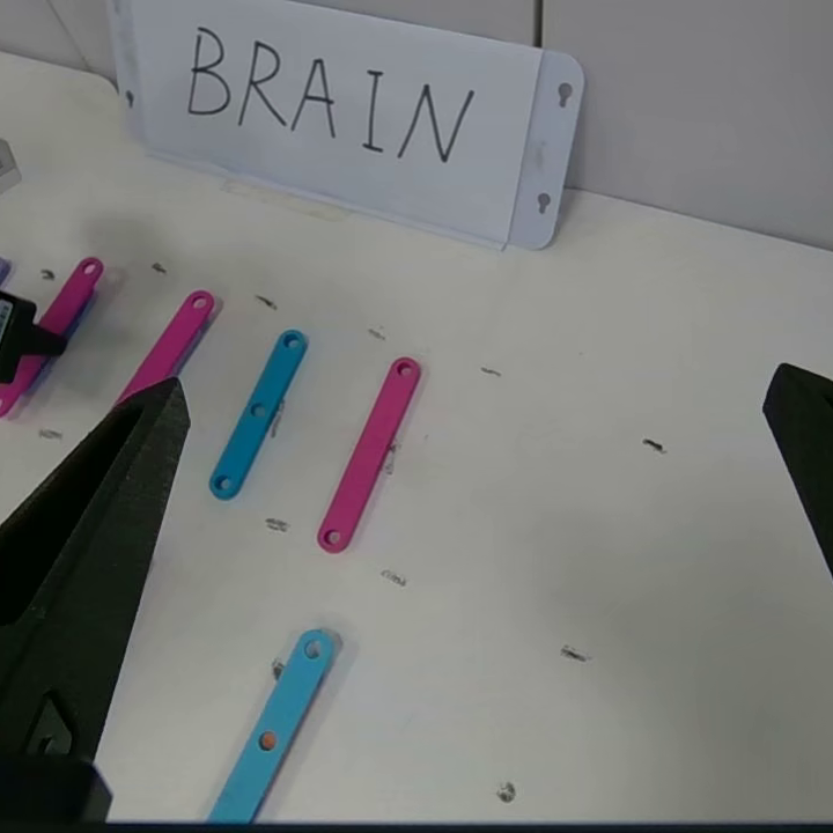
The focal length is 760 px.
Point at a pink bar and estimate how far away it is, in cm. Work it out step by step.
Location: (353, 493)
Edges: (328, 550), (410, 359)
Apparent span = √((410 - 328)² + (550 - 359)²) = 208 px
True span ≈ 12.8 cm
Distance from the camera = focal length · true span / apparent span = 760 · 12.8 / 208 = 46.8 cm
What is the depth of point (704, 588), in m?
0.396
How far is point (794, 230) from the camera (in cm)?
47.2
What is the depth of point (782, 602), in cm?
38.9
